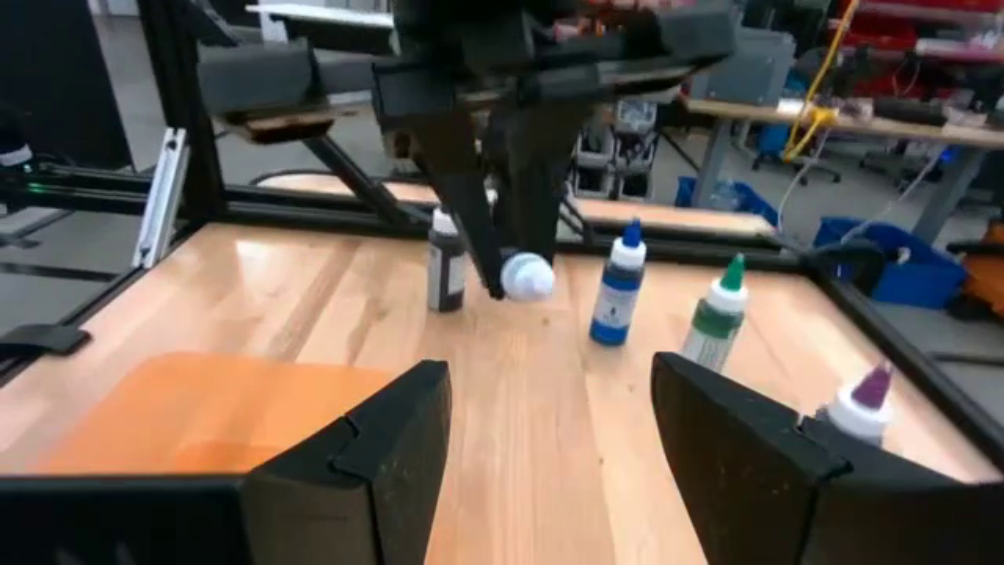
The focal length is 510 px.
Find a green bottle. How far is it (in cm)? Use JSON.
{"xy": [719, 313], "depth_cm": 36.8}
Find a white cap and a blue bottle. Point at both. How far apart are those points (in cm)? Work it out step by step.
White cap: pixel (527, 273), depth ≈ 17.3 cm
Blue bottle: pixel (625, 266), depth ≈ 41.1 cm
Difference across the image ≈ 9.0 cm
Depth difference = 41.1 - 17.3 = 23.8 cm
Distance = sqrt(difference across the image^2 + depth difference^2) = sqrt(9.0^2 + 23.8^2) = 25.4 cm
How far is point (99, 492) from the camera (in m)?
0.034
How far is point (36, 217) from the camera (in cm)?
221.6
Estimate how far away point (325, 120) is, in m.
0.191
